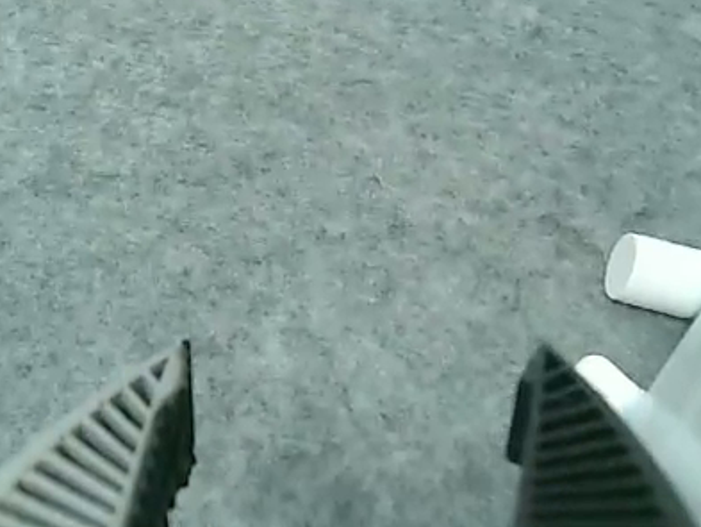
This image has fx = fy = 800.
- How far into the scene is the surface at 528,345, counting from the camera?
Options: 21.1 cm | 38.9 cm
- 21.1 cm
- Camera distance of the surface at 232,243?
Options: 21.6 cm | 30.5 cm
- 21.6 cm
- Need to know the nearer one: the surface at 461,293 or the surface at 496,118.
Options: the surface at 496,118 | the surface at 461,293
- the surface at 461,293
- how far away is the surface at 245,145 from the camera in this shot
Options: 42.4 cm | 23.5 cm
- 23.5 cm
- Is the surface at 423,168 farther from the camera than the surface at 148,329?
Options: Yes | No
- Yes
